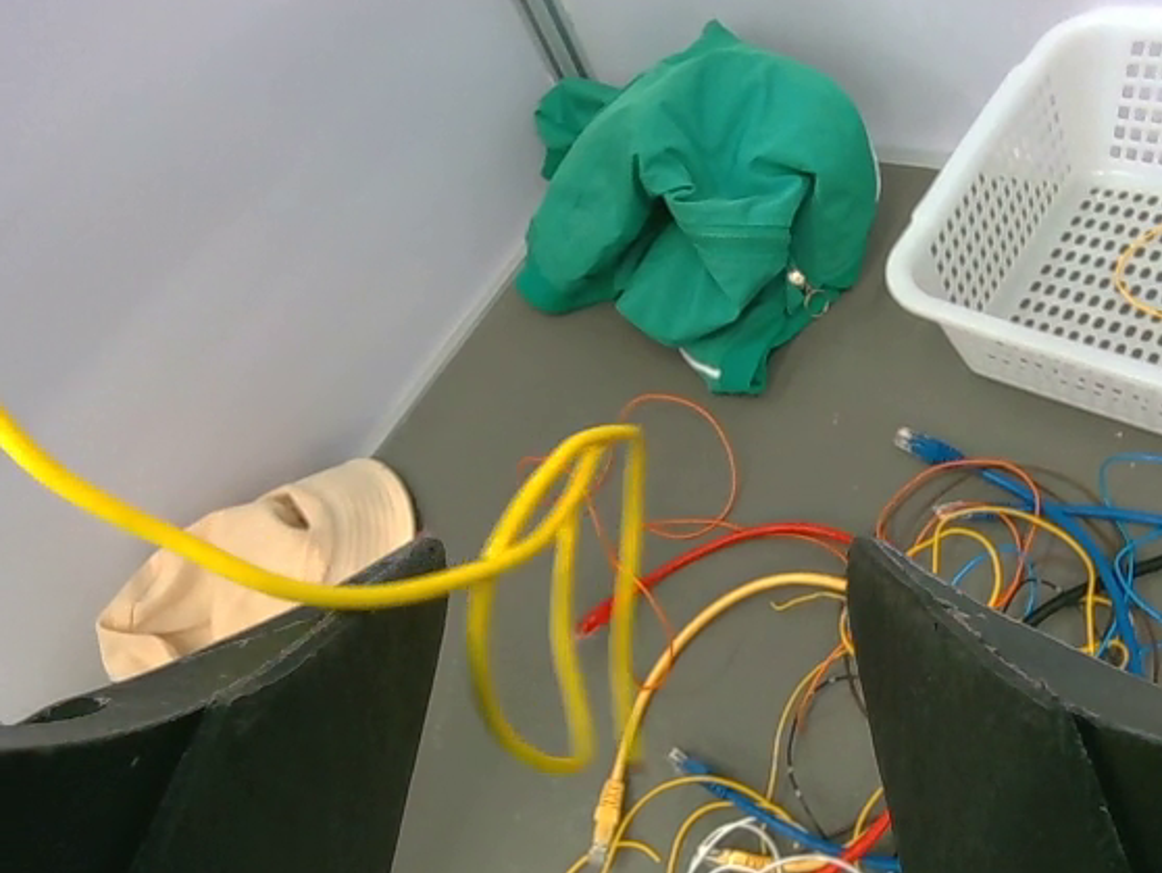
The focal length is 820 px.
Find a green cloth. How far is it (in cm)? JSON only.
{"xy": [715, 178], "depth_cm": 54.0}
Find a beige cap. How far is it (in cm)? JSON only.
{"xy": [330, 524], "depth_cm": 59.6}
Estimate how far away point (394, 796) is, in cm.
11.8
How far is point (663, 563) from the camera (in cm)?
53.2
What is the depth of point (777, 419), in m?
0.56
